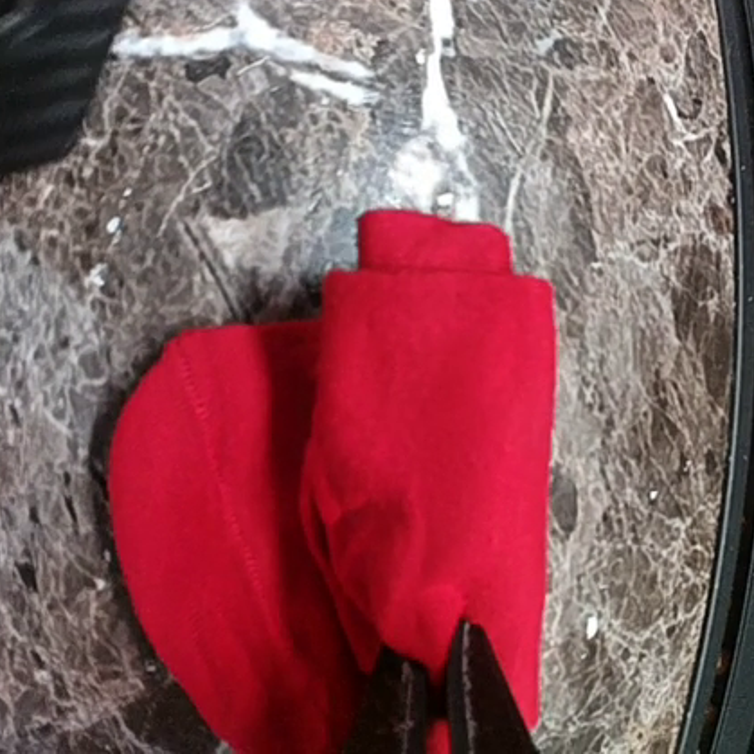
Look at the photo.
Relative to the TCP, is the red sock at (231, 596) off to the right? nope
